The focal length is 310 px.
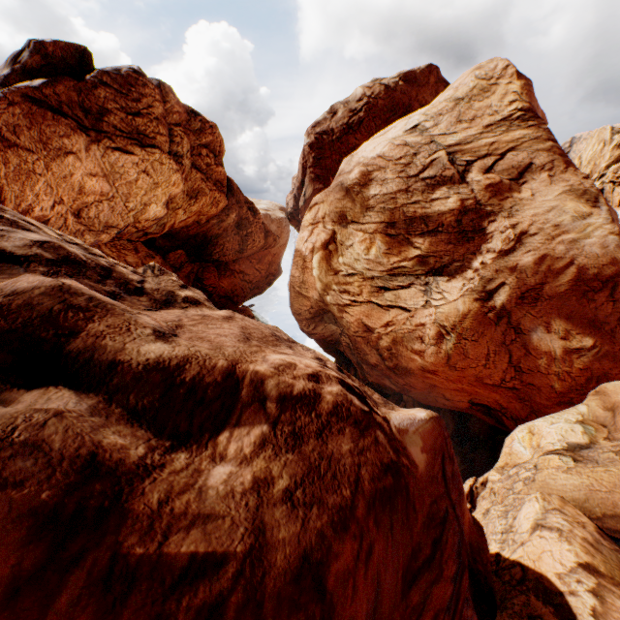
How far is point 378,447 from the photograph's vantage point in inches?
224

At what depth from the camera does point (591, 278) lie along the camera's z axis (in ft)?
58.0

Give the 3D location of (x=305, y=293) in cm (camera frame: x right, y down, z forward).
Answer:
(-39, -150, 2748)

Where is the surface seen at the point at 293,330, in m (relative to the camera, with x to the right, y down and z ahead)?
(-3.65, 4.48, 66.69)

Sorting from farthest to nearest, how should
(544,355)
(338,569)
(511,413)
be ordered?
(511,413) > (544,355) > (338,569)

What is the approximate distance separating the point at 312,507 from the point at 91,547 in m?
2.62

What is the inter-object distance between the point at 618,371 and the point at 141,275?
25.1m

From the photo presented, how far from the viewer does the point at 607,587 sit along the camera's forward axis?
7.09 m

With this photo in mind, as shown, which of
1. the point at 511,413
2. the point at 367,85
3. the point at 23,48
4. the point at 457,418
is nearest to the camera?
the point at 511,413

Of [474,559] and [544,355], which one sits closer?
[474,559]

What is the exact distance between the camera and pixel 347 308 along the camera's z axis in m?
24.7

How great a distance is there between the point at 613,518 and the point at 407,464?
962cm

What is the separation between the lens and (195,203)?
3064cm

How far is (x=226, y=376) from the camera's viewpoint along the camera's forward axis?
17.4 ft

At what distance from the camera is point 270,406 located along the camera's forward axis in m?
5.30

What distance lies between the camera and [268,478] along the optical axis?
4512 millimetres

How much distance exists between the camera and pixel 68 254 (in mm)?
7191

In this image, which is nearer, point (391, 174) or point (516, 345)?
point (516, 345)

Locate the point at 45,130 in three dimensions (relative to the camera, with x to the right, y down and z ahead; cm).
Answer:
(-1824, -1237, 2134)

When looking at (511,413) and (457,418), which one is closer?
(511,413)

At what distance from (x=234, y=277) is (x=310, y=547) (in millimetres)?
41444

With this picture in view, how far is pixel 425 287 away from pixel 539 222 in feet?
25.5

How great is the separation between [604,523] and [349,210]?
22660 mm
